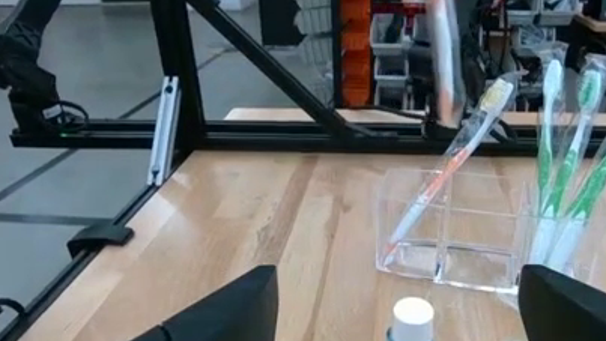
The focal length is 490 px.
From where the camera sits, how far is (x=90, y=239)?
50.0cm

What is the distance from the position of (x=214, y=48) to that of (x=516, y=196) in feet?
11.57

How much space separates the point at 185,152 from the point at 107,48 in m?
4.07

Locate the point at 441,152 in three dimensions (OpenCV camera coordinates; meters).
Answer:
(0.187, -0.024, 0.645)

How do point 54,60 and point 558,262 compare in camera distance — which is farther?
point 54,60

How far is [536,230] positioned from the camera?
0.37m

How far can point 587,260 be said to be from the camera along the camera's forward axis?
41.2 centimetres

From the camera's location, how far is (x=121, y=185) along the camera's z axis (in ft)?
8.01

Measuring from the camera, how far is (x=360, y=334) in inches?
14.21

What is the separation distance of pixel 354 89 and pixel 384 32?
1.079 ft

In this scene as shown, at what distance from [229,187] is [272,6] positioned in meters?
3.38

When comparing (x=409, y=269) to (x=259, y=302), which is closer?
(x=259, y=302)

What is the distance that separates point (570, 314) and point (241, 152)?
630mm

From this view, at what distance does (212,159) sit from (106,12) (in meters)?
5.61

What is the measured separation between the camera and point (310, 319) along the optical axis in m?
0.38

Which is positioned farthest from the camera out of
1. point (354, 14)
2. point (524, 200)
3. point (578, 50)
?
point (354, 14)

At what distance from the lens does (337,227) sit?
19.75 inches

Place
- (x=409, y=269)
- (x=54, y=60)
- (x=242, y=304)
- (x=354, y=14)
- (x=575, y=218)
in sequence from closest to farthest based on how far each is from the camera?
(x=242, y=304), (x=575, y=218), (x=409, y=269), (x=354, y=14), (x=54, y=60)

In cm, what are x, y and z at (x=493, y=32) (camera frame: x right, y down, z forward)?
(82.5, -59.6, 207.2)

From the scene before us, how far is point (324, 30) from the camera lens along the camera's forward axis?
2.55 m

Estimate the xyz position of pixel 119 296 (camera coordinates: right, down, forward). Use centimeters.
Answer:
(-15.5, 10.8, 42.7)

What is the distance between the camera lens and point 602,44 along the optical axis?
198.0cm

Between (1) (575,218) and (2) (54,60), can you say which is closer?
(1) (575,218)
